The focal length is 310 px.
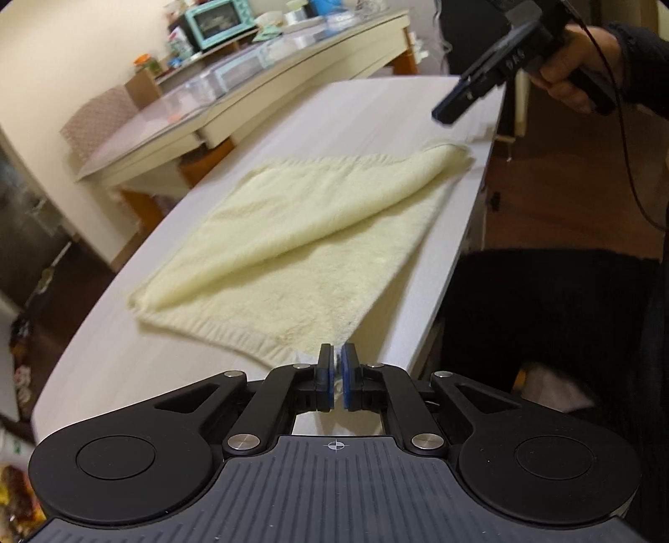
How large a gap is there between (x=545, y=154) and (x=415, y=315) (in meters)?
1.498

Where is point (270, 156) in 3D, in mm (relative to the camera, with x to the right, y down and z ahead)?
(-91, -167, 412)

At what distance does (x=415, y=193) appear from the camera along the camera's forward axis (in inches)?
10.72

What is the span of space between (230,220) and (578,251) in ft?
1.479

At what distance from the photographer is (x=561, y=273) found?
32.2cm

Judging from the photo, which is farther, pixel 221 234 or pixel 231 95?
pixel 231 95

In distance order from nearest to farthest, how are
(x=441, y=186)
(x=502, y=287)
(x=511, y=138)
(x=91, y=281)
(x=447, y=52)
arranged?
(x=441, y=186)
(x=502, y=287)
(x=447, y=52)
(x=511, y=138)
(x=91, y=281)

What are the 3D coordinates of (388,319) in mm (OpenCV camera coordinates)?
(35, 29, 205)

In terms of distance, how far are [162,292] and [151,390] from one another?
0.372ft

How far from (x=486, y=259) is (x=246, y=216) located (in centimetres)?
32.0

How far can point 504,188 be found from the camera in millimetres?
1123

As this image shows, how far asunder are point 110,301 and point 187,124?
0.922 ft

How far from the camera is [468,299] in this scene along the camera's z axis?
1.311 feet

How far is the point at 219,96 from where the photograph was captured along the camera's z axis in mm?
427

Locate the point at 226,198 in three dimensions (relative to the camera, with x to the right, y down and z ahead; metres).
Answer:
(-0.138, -0.098, 0.374)

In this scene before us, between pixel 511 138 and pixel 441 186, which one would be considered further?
pixel 511 138

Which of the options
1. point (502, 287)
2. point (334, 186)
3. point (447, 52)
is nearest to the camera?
point (334, 186)

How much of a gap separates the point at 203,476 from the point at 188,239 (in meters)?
0.346

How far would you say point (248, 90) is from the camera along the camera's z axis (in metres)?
0.445

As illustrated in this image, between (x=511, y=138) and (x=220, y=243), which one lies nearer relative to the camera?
(x=220, y=243)

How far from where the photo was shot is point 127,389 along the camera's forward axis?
233mm

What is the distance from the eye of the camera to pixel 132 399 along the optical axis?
22.3 centimetres

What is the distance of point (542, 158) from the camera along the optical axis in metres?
1.162
